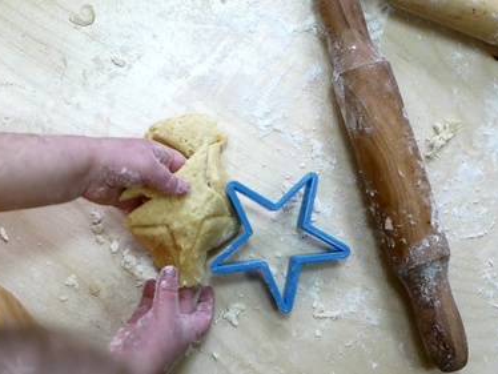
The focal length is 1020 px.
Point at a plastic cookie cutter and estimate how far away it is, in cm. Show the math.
Pixel: (294, 258)
Edge pixels: (264, 277), (309, 173)
Span in the image = sqrt((309 - 264)^2 + (277 - 173)^2) = 113 px
Real span: about 7.8 cm
Distance = focal length * real span / span in the image = 1020 * 7.8 / 113 = 70.4 cm
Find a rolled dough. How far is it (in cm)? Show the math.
Pixel: (191, 210)
Edge pixels: (180, 282), (196, 115)
Span in the image = sqrt((196 - 180)^2 + (282 - 115)^2) = 168 px
Real span: about 11.5 cm
Distance = focal length * real span / span in the image = 1020 * 11.5 / 168 = 69.8 cm
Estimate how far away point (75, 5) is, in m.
0.766
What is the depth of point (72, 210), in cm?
73.9
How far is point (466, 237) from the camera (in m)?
0.716
